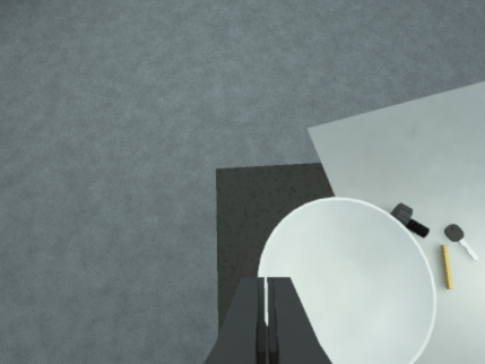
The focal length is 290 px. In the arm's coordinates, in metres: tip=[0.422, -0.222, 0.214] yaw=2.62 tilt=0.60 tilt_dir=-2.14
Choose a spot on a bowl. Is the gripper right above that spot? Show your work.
Bowl: at (356, 285)
Going straight down, the gripper lands at: (260, 291)
Offset right in the picture ≈ 0.124 m
Offset up in the picture ≈ 0.005 m
Picture right, in the arm's axes = (cos(yaw), sin(yaw)) = (cos(2.62), sin(2.62)) = (-0.867, 0.498)
Picture up, in the arm's axes = (-sin(yaw), cos(yaw)) = (-0.498, -0.867)
Move = offset right * picture right + offset up * picture up = 0.124 * (-0.867, 0.498) + 0.005 * (-0.498, -0.867) = (-0.110, 0.057) m
Goal = tip + move = (0.422, -0.222) + (-0.110, 0.057) = (0.312, -0.165) m
Length of the move = sqrt((-0.110)^2 + 0.057^2) = 0.124 m
Lined up (within 0.02 m)? 0.124 >= 0.02, so no
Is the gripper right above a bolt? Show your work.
Bolt: at (412, 225)
Going straight down, the gripper lands at: (260, 291)
Offset right in the picture ≈ 0.201 m
Offset up in the picture ≈ 0.076 m
Picture right, in the arm's axes = (cos(yaw), sin(yaw)) = (cos(2.62), sin(2.62)) = (-0.867, 0.498)
Picture up, in the arm's axes = (-sin(yaw), cos(yaw)) = (-0.498, -0.867)
Move = offset right * picture right + offset up * picture up = 0.201 * (-0.867, 0.498) + 0.076 * (-0.498, -0.867) = (-0.212, 0.034) m
Goal = tip + move = (0.422, -0.222) + (-0.212, 0.034) = (0.210, -0.188) m
Length of the move = sqrt((-0.212)^2 + 0.034^2) = 0.215 m
Lined up (within 0.02 m)? 0.215 >= 0.02, so no
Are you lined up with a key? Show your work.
Key: at (458, 236)
Going straight down, the gripper lands at: (260, 291)
Offset right in the picture ≈ 0.273 m
Offset up in the picture ≈ 0.065 m
Picture right, in the arm's axes = (cos(yaw), sin(yaw)) = (cos(2.62), sin(2.62)) = (-0.867, 0.498)
Picture up, in the arm's axes = (-sin(yaw), cos(yaw)) = (-0.498, -0.867)
Move = offset right * picture right + offset up * picture up = 0.273 * (-0.867, 0.498) + 0.065 * (-0.498, -0.867) = (-0.269, 0.080) m
Goal = tip + move = (0.422, -0.222) + (-0.269, 0.080) = (0.153, -0.142) m
Length of the move = sqrt((-0.269)^2 + 0.080^2) = 0.281 m
Lined up (within 0.02 m)? 0.281 >= 0.02, so no
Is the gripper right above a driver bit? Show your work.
Driver bit: at (447, 267)
Going straight down, the gripper lands at: (260, 291)
Offset right in the picture ≈ 0.244 m
Offset up in the picture ≈ 0.025 m
Picture right, in the arm's axes = (cos(yaw), sin(yaw)) = (cos(2.62), sin(2.62)) = (-0.867, 0.498)
Picture up, in the arm's axes = (-sin(yaw), cos(yaw)) = (-0.498, -0.867)
Move = offset right * picture right + offset up * picture up = 0.244 * (-0.867, 0.498) + 0.025 * (-0.498, -0.867) = (-0.224, 0.100) m
Goal = tip + move = (0.422, -0.222) + (-0.224, 0.100) = (0.198, -0.122) m
Length of the move = sqrt((-0.224)^2 + 0.100^2) = 0.245 m
Lined up (within 0.02 m)? 0.245 >= 0.02, so no
